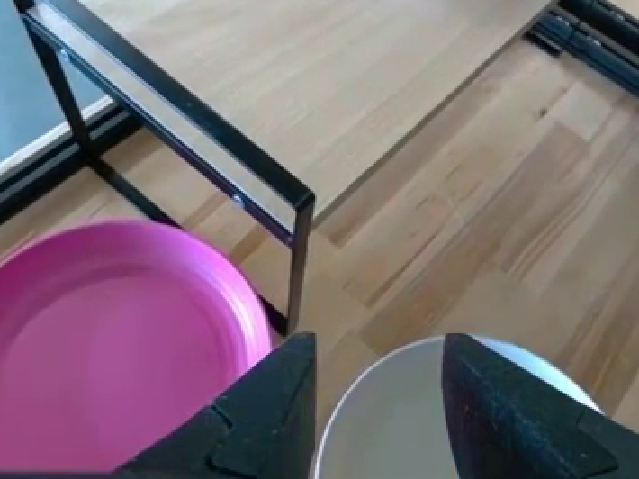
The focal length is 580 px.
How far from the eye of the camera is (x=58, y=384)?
0.362m

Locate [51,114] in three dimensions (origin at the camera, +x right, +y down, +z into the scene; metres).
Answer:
(-0.695, -0.324, 1.537)

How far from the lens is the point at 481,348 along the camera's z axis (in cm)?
9.6

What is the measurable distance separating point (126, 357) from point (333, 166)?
0.192 meters

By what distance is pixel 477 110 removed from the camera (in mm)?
526

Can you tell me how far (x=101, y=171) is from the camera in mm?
443

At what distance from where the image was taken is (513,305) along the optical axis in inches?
16.98

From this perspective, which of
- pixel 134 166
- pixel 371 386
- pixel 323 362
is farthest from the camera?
pixel 134 166

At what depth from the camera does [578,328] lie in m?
0.427

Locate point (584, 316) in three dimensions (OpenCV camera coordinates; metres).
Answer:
(0.200, 0.058, 0.433)

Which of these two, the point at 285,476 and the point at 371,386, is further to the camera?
the point at 371,386

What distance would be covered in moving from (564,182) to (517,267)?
10.2 cm

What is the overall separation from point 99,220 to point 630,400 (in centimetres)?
40.2

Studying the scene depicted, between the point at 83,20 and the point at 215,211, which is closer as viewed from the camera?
the point at 83,20

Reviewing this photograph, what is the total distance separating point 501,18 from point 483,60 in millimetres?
41

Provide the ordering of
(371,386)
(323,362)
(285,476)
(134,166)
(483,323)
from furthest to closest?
(134,166), (483,323), (323,362), (371,386), (285,476)

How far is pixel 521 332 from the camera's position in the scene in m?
0.421

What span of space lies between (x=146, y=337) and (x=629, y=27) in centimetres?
54.1

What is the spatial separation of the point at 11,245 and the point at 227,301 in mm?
158

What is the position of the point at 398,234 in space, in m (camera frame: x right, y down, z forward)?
(0.061, -0.003, 0.450)

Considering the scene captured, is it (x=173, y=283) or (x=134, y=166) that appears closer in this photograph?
(x=173, y=283)

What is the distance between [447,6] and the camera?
1.185 feet

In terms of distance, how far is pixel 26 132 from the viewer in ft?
4.930
